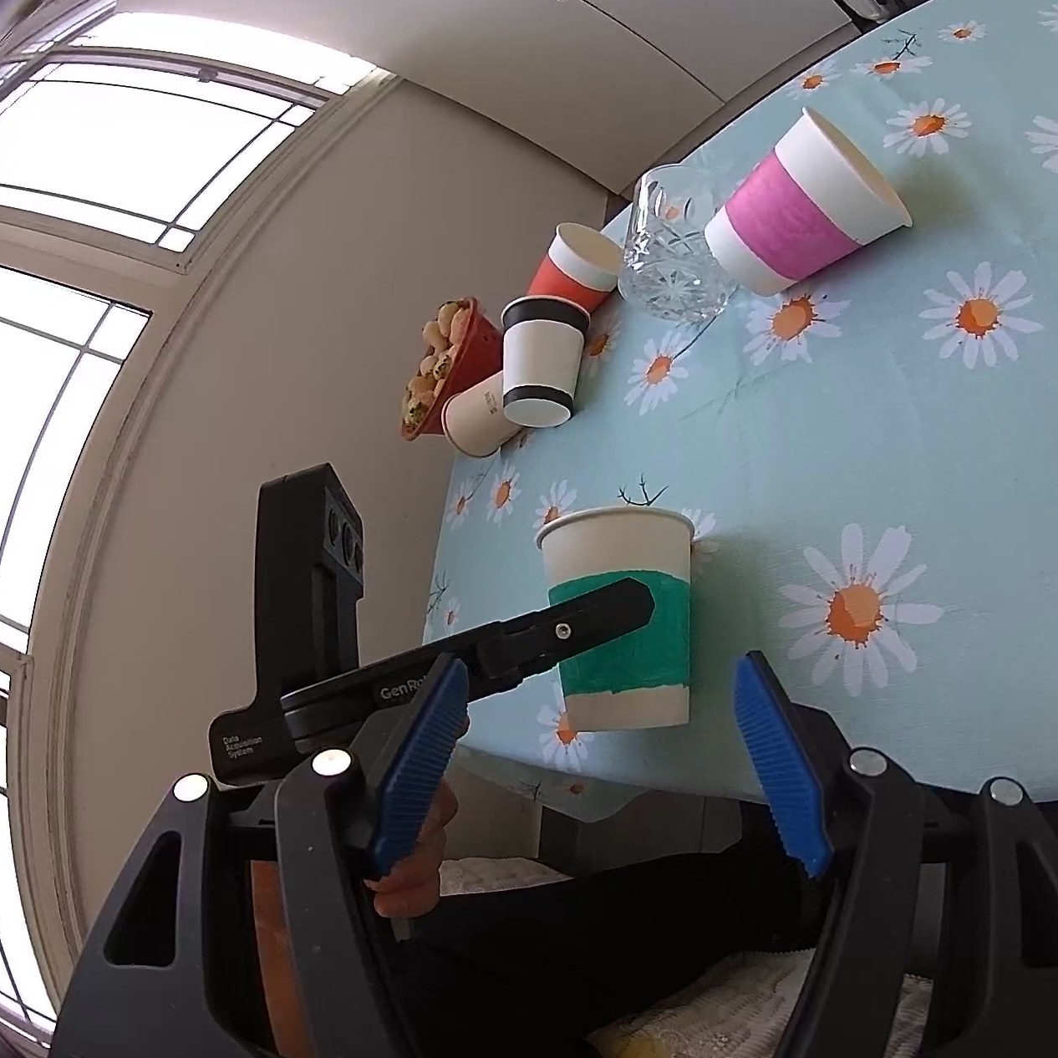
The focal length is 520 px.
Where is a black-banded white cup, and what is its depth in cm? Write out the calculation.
Pixel: (544, 329)
Opposite edges: (504, 361), (580, 361)
Apparent size = 580 - 504 = 76 px
Real size: about 6.0 cm
Distance = focal length * real size / apparent size = 520 * 6.0 / 76 = 41.1 cm
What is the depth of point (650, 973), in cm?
28.2
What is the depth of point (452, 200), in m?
1.064
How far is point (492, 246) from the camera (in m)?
1.116
